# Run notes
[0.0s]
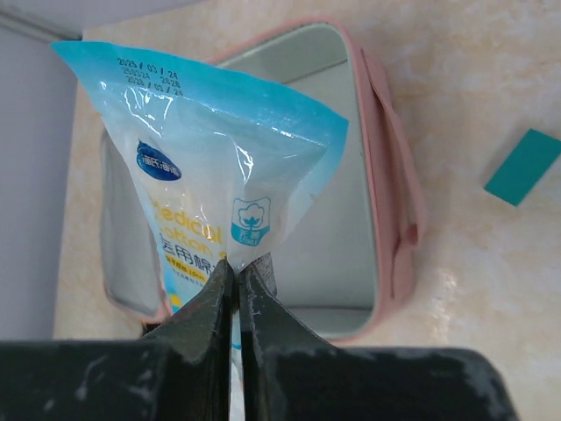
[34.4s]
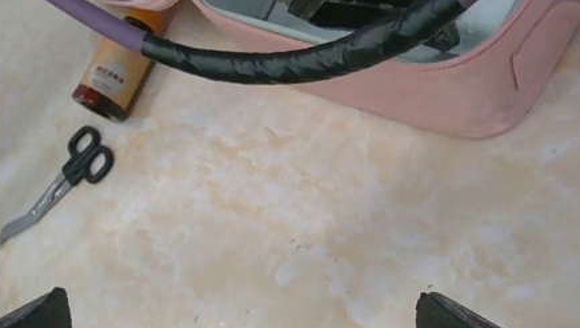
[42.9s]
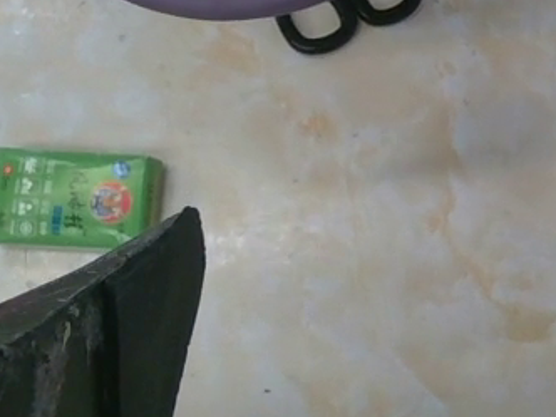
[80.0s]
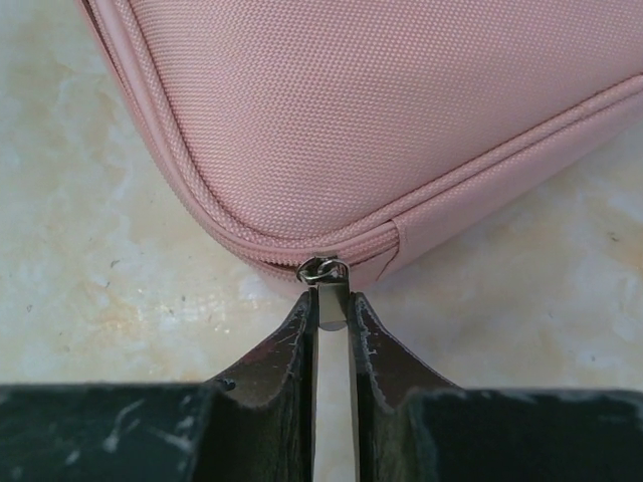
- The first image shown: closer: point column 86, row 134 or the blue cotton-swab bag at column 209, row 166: the blue cotton-swab bag at column 209, row 166
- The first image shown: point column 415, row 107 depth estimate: 13.3in
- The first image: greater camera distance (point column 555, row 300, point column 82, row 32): point column 82, row 32
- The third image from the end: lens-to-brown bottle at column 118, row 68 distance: 18.8in
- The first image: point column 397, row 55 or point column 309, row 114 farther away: point column 397, row 55
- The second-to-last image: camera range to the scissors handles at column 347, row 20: 11.6in
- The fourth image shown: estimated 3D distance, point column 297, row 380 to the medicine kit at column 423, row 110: 3.5in
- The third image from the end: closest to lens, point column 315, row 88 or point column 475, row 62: point column 475, row 62
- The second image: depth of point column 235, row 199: 16.4in
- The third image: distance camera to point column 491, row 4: 11.5in
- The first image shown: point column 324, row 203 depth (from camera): 14.9in
